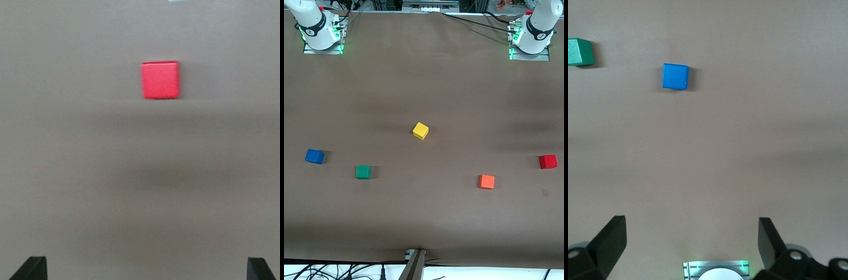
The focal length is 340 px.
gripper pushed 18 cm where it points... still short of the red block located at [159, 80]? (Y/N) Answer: Y
